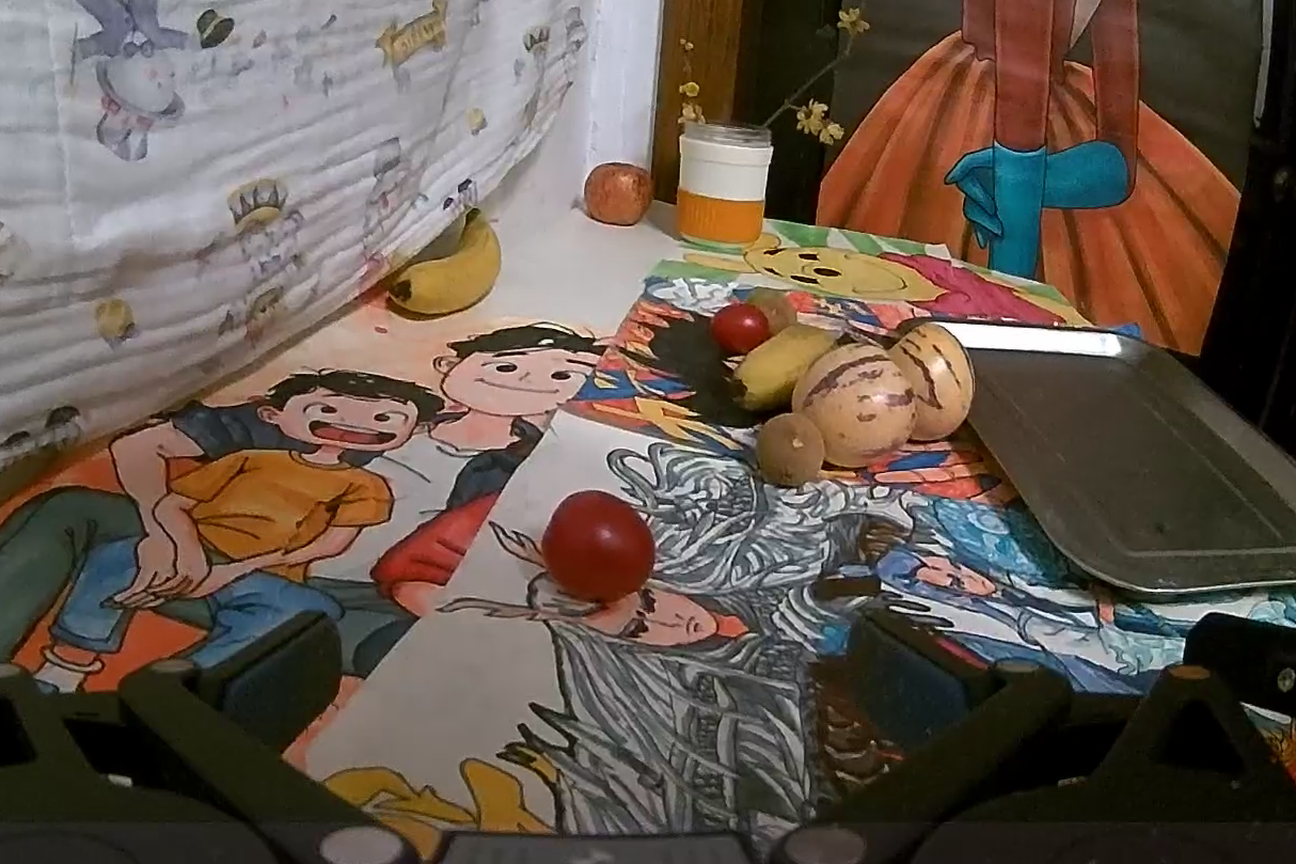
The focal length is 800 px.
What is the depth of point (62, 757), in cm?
6.3
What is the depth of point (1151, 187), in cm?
80.7
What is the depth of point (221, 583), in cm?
21.0
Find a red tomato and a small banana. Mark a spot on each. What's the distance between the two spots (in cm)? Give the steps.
Red tomato: pixel (600, 555), depth ≈ 21.7 cm
Small banana: pixel (773, 367), depth ≈ 35.2 cm
Offset across the image ≈ 10.1 cm
Depth offset = 35.2 - 21.7 = 13.5 cm
Distance = √(offset across the image² + depth offset²) = √(10.1² + 13.5²) = 16.9 cm
